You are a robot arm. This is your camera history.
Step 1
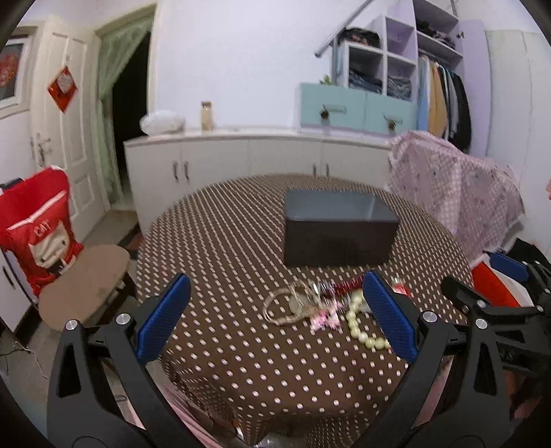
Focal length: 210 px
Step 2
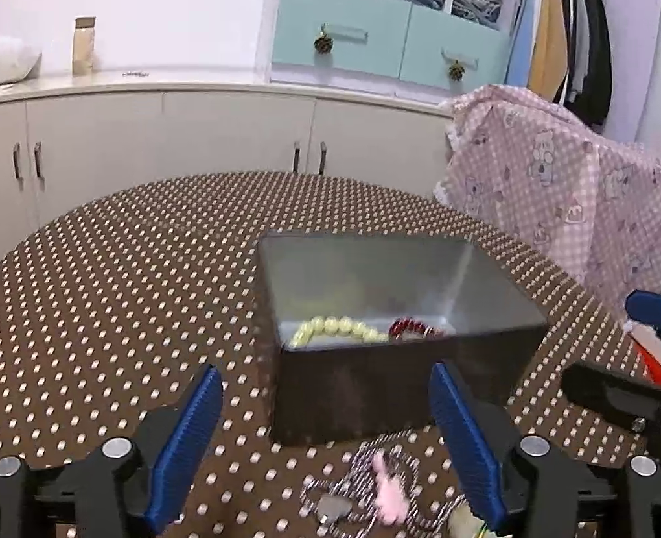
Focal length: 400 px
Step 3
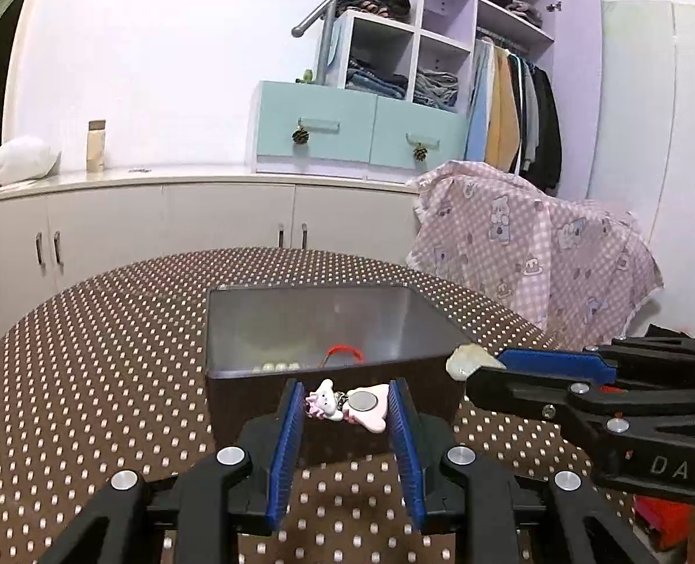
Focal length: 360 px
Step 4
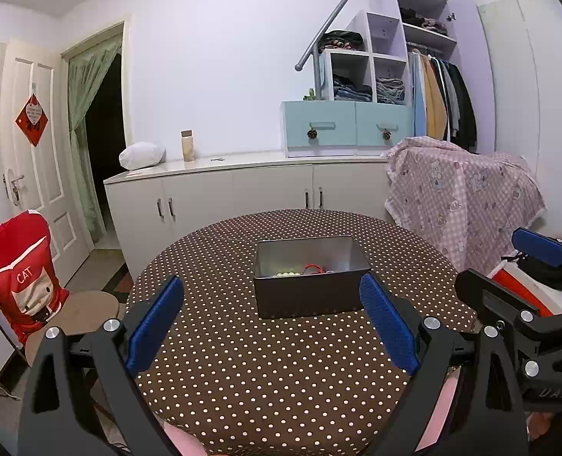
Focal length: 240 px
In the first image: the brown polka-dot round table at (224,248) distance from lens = 28.5 cm
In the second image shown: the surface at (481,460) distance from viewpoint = 7.3 cm
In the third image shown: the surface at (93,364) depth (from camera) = 21.8 cm
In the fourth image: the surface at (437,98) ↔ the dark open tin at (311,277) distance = 133.1 cm
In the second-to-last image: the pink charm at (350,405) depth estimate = 11.8 cm
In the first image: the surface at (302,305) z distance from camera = 19.0 cm
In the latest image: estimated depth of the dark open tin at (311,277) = 26.5 cm
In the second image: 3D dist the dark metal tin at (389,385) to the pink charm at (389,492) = 4.9 cm
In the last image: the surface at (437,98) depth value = 96.3 cm
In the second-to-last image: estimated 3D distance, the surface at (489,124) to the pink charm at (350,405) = 128.2 cm
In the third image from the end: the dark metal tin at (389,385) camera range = 16.9 cm
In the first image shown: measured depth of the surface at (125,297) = 63.7 cm
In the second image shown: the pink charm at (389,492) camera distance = 15.5 cm
